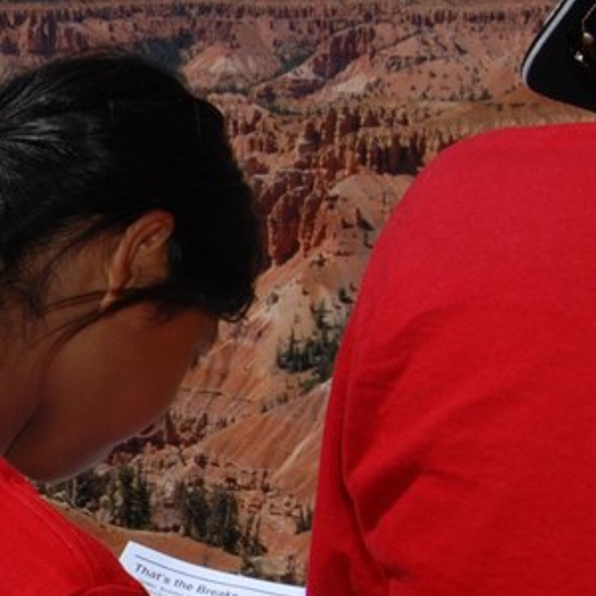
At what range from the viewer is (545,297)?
0.66 meters

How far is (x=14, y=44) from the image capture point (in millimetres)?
49588

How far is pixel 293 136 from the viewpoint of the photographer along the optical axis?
26.7 m

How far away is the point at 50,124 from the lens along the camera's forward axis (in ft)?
3.61

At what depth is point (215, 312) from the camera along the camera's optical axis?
1.23 metres

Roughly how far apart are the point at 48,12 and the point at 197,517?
43335 millimetres

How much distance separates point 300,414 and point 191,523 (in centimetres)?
374

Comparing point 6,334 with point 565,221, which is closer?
point 565,221

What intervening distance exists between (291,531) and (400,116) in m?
19.6

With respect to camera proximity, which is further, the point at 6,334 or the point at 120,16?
the point at 120,16

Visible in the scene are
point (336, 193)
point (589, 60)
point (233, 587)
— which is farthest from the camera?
point (336, 193)

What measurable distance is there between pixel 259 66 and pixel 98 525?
48.5 m

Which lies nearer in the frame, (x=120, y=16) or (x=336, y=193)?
(x=336, y=193)

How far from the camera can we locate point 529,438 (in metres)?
0.67

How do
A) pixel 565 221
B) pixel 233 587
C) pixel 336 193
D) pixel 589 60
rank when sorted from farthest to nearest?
pixel 336 193
pixel 233 587
pixel 589 60
pixel 565 221

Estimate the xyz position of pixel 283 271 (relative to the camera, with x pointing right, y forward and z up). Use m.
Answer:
(-0.21, 20.16, 0.40)

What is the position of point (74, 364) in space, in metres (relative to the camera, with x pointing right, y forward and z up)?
(-0.18, 1.13, -0.05)

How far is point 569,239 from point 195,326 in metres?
0.59

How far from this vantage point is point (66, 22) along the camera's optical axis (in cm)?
5032

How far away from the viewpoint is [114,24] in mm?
51699

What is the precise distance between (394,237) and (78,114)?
0.46 metres

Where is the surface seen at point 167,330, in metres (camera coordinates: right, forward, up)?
(-0.11, 1.18, -0.03)

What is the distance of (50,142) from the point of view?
1.10 m
